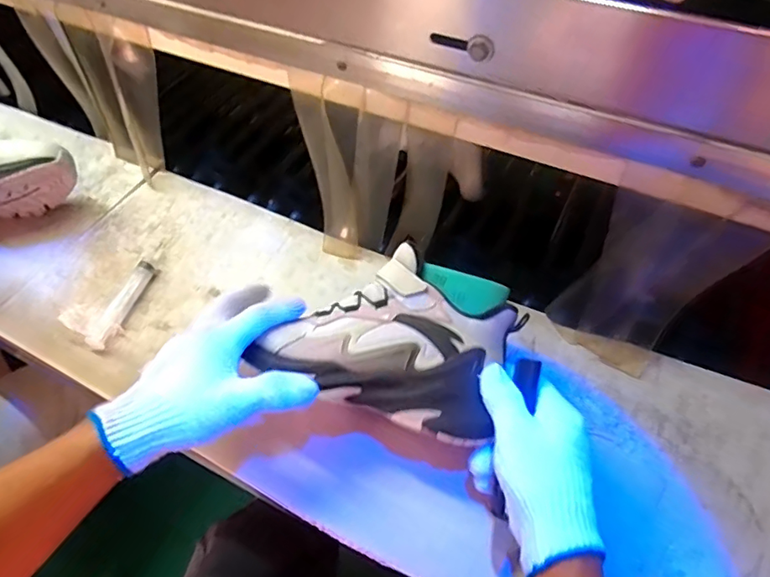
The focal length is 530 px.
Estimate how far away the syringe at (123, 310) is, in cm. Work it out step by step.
Endpoints: (152, 264), (89, 346)
Physical size ≈ 11.6 cm
Size in the image = √((152 - 89)² + (346 - 264)²) = 103 px
Depth = focal length · physical size / size in the image = 530 · 11.6 / 103 = 59.7 cm
